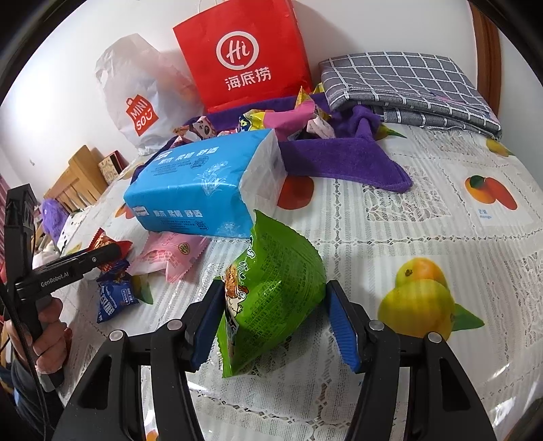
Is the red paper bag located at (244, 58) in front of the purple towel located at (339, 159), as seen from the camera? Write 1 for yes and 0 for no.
0
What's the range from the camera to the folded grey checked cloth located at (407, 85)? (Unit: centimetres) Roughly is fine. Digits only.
24
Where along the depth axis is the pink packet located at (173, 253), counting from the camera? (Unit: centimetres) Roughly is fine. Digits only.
15
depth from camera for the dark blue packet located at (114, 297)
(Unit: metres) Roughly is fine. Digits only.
0.14
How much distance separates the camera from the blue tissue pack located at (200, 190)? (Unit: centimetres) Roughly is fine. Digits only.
14
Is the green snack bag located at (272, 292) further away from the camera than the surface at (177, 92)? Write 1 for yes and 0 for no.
0
